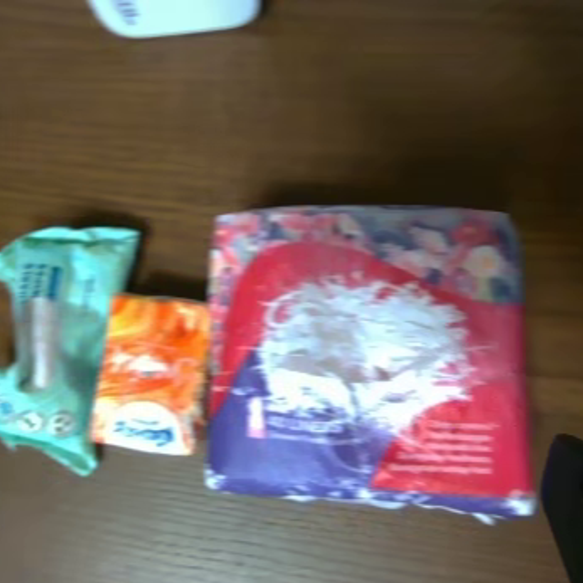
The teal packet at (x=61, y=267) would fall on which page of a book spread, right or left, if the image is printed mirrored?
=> Right.
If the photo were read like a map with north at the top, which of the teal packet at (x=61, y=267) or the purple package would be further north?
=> The teal packet.
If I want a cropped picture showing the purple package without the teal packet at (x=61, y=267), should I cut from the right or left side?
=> Left.
